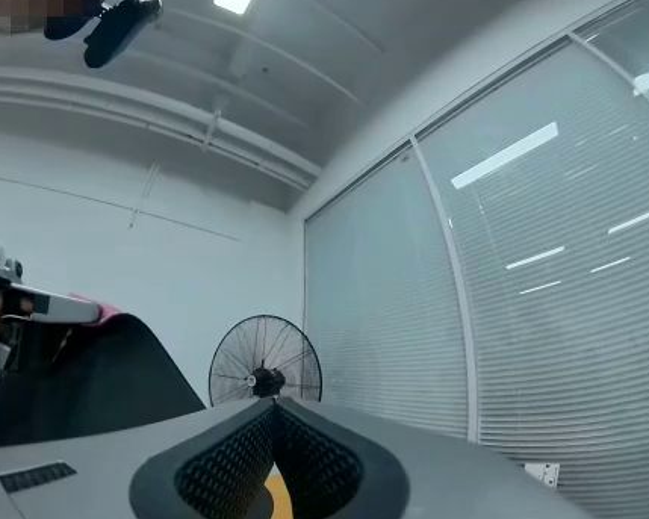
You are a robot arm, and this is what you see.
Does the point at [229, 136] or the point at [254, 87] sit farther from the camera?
Probably the point at [254, 87].

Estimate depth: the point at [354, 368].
Looks like 112 centimeters.

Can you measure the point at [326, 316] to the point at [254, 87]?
I'd say 214 centimeters.

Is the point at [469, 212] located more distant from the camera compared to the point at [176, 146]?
No.

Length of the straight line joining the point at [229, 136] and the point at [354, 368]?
I'd say 177 centimeters.

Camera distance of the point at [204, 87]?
Depth: 170 centimeters.

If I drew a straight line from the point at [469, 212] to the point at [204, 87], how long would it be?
Around 231 centimeters.

